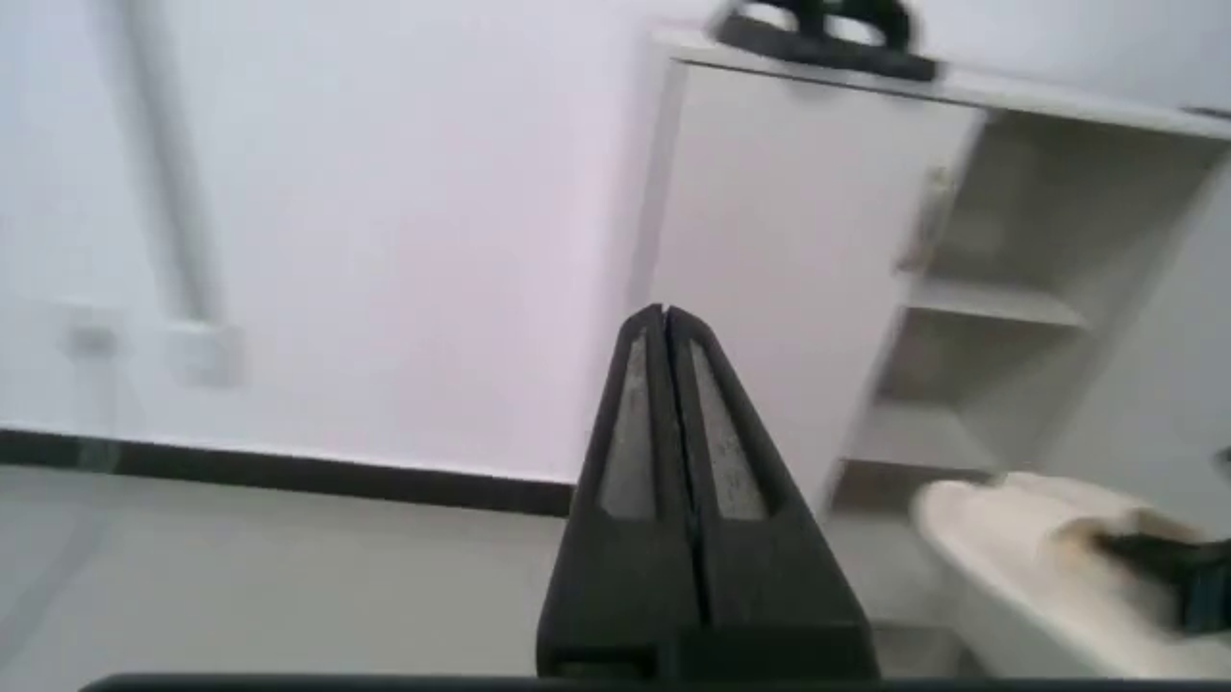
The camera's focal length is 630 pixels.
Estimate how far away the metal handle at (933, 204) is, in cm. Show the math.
Real size ≈ 9.3 cm
Opposite edges: (913, 269), (945, 168)
Apparent size = sqrt((945 - 913)^2 + (269 - 168)^2) = 106 px
Depth = focal length * real size / apparent size = 630 * 9.3 / 106 = 55.3 cm
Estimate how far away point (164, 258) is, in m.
0.859
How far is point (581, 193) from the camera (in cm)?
83.7
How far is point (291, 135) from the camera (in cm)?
79.8
